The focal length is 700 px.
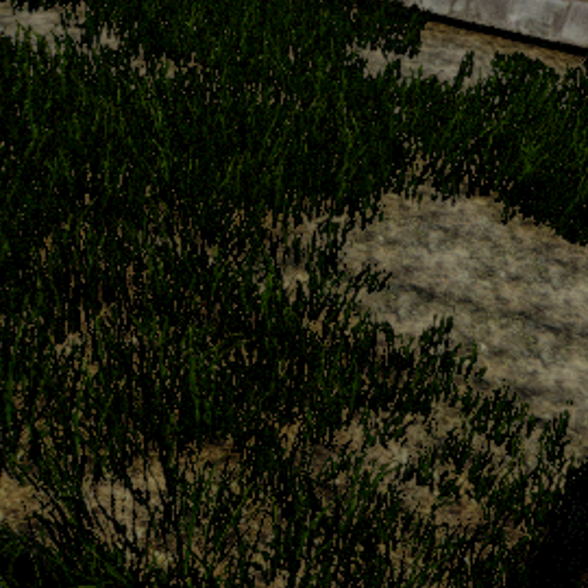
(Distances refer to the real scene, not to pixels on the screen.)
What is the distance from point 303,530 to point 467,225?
3.62 metres

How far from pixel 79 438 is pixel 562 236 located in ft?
14.3

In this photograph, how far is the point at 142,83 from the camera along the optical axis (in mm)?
6666

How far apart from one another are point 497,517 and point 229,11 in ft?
27.0

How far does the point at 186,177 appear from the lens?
5.66 m

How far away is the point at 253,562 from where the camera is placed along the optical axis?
2875 millimetres

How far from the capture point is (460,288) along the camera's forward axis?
16.7ft

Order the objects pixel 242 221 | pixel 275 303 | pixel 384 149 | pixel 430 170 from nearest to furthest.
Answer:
pixel 275 303 < pixel 242 221 < pixel 384 149 < pixel 430 170

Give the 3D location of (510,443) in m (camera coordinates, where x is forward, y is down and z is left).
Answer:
(3.73, 0.82, -1.19)

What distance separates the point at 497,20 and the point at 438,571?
33.9ft

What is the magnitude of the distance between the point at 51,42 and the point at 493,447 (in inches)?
283

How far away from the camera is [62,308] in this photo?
4105 millimetres

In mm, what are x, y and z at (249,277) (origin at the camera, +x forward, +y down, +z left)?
(4274, -95, 259)

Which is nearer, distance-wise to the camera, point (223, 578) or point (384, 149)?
point (223, 578)

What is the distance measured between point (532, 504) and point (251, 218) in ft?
10.2

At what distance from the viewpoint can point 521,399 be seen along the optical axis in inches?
164

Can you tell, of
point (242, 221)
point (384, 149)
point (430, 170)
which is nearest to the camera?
point (242, 221)

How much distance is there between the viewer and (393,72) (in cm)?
872

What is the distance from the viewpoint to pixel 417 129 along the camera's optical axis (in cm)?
713

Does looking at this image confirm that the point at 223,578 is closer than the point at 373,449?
Yes

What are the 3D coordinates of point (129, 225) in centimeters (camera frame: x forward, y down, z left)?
(456, -43, 104)

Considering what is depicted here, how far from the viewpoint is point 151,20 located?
8.40 meters

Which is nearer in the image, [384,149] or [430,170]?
[384,149]
